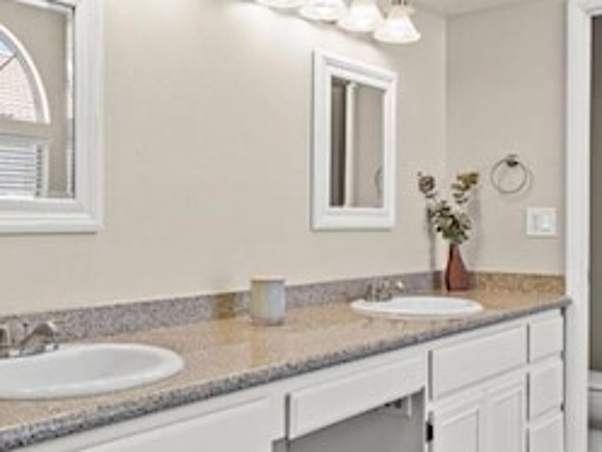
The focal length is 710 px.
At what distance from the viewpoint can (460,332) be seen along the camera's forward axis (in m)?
2.20

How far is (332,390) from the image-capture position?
5.53 feet

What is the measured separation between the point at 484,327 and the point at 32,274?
1.42m

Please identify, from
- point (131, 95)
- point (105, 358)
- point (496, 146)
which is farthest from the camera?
point (496, 146)

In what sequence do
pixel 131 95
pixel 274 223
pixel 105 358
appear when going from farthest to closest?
pixel 274 223 > pixel 131 95 > pixel 105 358

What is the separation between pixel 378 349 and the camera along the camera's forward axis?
1.81 m

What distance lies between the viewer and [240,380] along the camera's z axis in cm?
140

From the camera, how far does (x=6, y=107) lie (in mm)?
1612

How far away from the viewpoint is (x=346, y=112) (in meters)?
2.67

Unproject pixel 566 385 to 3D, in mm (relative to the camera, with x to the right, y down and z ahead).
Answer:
(1059, 644, 2965)

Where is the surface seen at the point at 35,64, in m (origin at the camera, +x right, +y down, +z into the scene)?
(-0.64, -0.39, 1.67)

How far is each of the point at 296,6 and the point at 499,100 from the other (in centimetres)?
126

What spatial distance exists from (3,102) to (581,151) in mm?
2264

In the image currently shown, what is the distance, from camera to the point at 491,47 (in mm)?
3190

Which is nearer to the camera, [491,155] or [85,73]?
[85,73]

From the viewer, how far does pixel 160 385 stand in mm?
1283

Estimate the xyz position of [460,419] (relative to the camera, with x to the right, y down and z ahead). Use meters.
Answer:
(0.48, 0.59, 2.23)

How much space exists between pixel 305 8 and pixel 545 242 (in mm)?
1441

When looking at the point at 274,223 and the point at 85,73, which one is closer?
the point at 85,73

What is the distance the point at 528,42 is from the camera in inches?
122

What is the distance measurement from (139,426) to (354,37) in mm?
1892

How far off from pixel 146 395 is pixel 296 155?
4.43 feet
